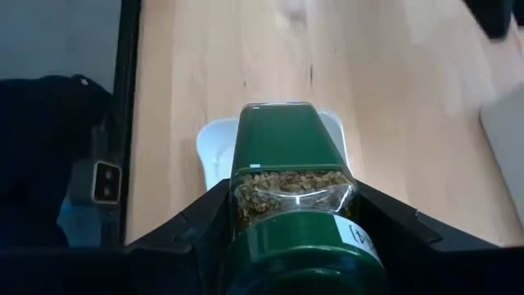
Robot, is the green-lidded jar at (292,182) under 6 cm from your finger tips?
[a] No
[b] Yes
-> [b] Yes
